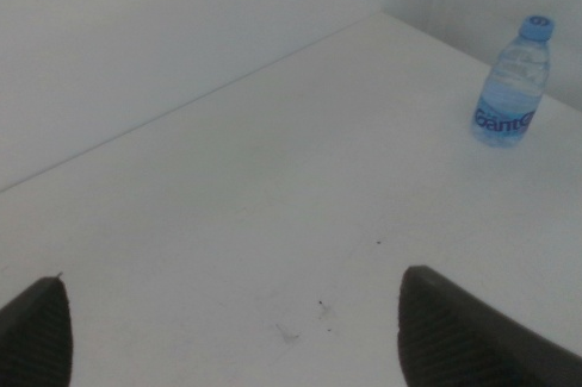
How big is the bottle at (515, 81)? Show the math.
Actual size ≈ 16.3 cm
Edge pixels: (490, 145), (542, 17)
Size in the image = sqrt((542 - 490)^2 + (145 - 17)^2) = 138 px
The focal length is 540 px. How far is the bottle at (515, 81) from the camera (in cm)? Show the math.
Distance = focal length * actual size / size in the image = 540 * 16.3 / 138 = 63.8 cm
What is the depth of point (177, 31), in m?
0.701
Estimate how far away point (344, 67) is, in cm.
81.5
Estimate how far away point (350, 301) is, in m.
0.540
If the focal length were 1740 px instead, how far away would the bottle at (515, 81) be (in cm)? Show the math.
Distance = focal length * actual size / size in the image = 1740 * 16.3 / 138 = 205.5 cm
